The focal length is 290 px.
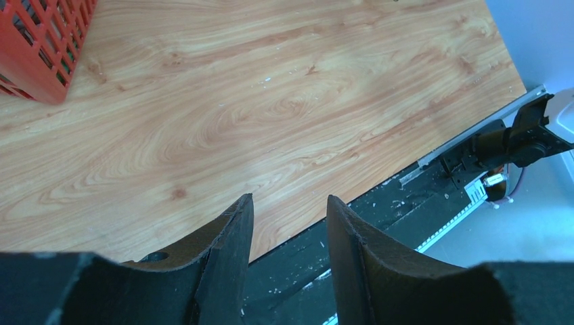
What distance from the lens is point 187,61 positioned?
377 millimetres

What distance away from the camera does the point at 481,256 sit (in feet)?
1.688

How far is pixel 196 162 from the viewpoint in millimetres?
362

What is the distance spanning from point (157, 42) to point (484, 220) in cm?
60.7

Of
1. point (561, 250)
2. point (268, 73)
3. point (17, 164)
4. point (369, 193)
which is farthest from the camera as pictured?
point (561, 250)

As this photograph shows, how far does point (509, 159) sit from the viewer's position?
490 mm

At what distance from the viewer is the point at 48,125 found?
0.309 m

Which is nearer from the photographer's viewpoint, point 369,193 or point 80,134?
point 80,134

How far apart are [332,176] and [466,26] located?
1.558 feet

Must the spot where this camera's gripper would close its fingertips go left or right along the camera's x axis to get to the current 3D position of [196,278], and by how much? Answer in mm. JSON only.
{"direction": "left", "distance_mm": 18}

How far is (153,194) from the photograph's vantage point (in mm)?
337

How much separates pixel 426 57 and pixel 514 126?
0.193 metres

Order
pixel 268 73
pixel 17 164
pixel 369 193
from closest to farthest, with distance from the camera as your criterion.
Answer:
pixel 17 164, pixel 268 73, pixel 369 193

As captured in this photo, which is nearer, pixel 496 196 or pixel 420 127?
pixel 420 127

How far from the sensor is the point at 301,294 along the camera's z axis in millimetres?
377

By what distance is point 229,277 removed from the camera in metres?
0.088

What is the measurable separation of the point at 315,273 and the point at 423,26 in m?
0.497

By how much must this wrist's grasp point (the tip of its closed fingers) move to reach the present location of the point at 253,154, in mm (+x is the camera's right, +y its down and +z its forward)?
(-50, -32, 241)

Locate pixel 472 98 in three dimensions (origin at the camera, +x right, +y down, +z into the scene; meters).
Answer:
(0.360, -0.134, 0.580)

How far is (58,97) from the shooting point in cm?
29.2

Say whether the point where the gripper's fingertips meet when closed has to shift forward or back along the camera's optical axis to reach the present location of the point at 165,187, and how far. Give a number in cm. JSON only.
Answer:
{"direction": "forward", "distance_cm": 19.4}

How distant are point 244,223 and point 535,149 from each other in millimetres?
501

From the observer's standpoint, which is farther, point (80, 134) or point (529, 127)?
point (529, 127)

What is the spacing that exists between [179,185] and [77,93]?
0.151m

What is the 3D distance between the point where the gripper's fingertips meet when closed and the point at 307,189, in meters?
0.264

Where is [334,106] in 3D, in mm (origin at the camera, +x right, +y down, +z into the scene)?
(66, -90, 452)

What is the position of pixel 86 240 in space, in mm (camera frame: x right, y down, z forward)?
(-218, 79, 306)
